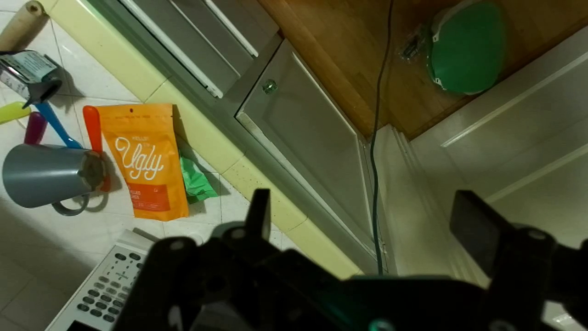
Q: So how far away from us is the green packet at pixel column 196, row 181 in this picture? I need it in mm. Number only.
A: 506
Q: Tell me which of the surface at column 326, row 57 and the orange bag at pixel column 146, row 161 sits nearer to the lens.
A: orange bag at pixel column 146, row 161
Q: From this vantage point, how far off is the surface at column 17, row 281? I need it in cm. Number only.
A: 67.9
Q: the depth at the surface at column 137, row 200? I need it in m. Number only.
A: 0.524
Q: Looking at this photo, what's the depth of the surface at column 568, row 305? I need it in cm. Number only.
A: 11.5
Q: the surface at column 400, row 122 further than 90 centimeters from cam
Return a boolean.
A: true
